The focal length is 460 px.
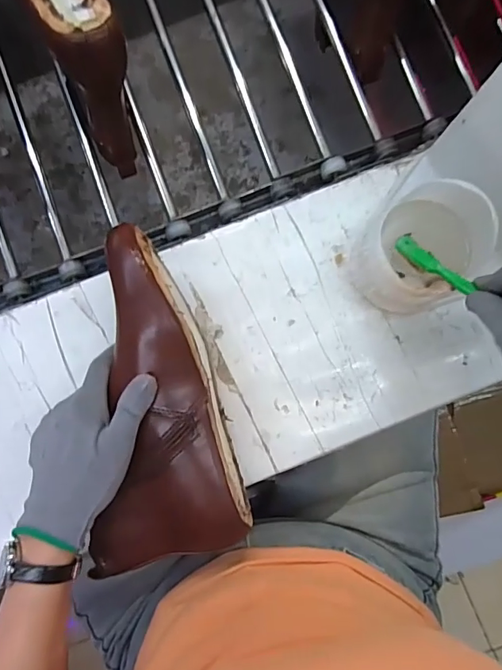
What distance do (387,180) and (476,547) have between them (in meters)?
1.081

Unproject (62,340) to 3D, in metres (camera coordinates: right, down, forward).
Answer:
(-0.176, 0.006, 0.416)

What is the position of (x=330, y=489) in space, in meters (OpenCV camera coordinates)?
(0.085, 0.168, 0.490)

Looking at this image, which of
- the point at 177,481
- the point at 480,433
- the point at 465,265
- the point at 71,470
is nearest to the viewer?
the point at 71,470

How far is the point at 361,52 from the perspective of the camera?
530 millimetres

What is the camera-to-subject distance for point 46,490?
0.313 metres

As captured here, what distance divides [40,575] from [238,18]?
0.761 m

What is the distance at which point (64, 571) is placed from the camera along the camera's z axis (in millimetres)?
300

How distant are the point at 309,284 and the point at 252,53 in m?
0.444

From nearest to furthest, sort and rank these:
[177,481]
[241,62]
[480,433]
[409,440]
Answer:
[177,481], [409,440], [241,62], [480,433]

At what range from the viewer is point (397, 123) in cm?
54.5

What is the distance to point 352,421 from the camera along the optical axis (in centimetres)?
42.5

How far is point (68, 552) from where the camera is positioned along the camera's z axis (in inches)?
11.84

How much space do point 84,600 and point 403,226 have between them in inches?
19.65

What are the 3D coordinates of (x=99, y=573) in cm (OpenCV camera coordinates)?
(-12.8, 20.1, 36.3)

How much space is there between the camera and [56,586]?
11.54 inches

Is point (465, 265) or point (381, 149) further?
point (381, 149)

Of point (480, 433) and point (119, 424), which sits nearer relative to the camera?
point (119, 424)

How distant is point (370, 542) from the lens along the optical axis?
0.449 metres

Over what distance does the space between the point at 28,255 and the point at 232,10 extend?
0.469 meters

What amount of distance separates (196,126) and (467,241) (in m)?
0.293

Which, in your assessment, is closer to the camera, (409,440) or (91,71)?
(91,71)

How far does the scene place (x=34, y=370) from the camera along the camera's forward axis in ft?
1.343
